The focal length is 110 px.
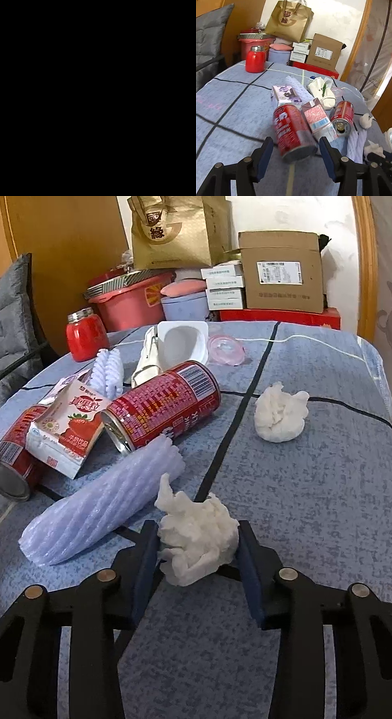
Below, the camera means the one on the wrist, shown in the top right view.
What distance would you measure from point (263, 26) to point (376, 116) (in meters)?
1.783

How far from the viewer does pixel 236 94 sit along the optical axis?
0.247 metres

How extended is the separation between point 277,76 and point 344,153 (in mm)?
324

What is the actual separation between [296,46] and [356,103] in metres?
0.614

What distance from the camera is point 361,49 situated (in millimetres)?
1007

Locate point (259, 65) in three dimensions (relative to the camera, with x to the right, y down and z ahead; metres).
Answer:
(-0.131, -0.129, 0.379)

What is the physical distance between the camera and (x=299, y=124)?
0.459 ft

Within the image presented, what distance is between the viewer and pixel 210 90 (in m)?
0.237

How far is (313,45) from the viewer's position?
2.409ft

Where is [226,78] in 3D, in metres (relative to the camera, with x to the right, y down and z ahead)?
(-0.232, -0.076, 0.308)

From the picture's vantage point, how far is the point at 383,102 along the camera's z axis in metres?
1.082

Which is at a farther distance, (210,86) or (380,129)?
(380,129)

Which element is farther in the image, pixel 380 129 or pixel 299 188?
pixel 380 129

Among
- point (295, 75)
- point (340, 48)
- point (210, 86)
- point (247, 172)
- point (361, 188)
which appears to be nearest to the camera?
point (247, 172)

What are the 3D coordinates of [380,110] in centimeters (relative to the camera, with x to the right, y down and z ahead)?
(123.0, 13.4, 111.2)

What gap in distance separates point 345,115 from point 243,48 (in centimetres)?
83.6

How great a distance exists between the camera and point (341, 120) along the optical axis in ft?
0.603

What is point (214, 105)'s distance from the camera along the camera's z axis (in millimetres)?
195

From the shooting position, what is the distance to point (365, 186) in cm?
4.1

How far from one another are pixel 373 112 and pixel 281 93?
1.665 m

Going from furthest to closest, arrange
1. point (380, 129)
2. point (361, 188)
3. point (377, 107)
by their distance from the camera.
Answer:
1. point (377, 107)
2. point (380, 129)
3. point (361, 188)

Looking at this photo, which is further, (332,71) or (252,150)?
(332,71)

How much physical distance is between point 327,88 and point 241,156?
24.6 cm
